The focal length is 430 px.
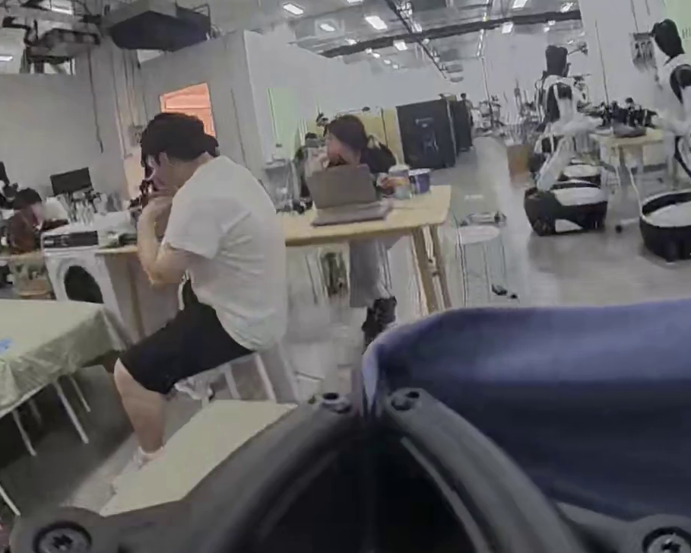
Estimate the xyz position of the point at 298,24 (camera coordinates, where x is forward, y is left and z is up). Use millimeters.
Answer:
(7208, 946, 4719)

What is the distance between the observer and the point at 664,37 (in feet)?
6.312

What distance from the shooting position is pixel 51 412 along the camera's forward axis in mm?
1899

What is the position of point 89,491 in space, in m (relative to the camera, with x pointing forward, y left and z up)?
(1.395, 0.974, -0.878)

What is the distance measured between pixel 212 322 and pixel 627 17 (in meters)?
5.727

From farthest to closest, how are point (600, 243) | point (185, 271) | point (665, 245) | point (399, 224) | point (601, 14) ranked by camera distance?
point (601, 14) → point (600, 243) → point (665, 245) → point (399, 224) → point (185, 271)

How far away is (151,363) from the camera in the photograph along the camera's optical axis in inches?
49.90

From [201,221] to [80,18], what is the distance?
6439 mm

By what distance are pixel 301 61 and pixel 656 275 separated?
23.969 feet

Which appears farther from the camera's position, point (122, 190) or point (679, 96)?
point (122, 190)

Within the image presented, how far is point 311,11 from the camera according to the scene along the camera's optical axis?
24.067ft

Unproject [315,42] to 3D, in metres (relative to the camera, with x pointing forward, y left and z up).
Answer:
(7.482, 0.610, 4.460)

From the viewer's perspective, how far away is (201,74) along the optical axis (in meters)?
6.468

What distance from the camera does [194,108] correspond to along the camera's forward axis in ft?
21.972

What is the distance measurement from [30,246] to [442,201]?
2541mm

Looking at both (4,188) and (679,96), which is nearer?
(679,96)

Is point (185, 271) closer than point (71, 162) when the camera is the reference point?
Yes

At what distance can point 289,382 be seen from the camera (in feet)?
5.719

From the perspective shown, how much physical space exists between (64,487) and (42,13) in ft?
19.818

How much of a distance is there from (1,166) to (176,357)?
5022 millimetres

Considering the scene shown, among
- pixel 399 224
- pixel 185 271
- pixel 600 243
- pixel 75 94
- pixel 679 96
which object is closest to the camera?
pixel 185 271

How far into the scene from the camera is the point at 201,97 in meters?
6.606

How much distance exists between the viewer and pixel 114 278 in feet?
7.097
